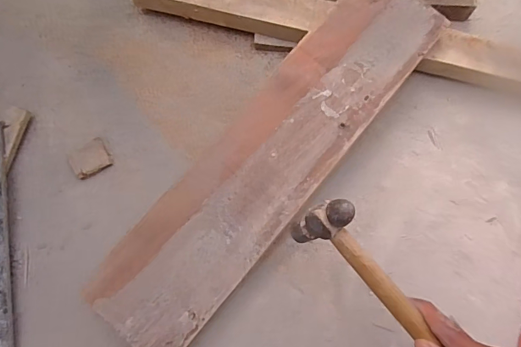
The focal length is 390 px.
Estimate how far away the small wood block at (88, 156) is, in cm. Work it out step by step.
Edges: (71, 169), (107, 148)
Physical size ≈ 6.0 cm
Apparent size = √((107 − 71)² + (169 − 148)²) = 42 px
Depth = focal length × physical size ÷ apparent size = 390 × 6.0 ÷ 42 = 55.7 cm
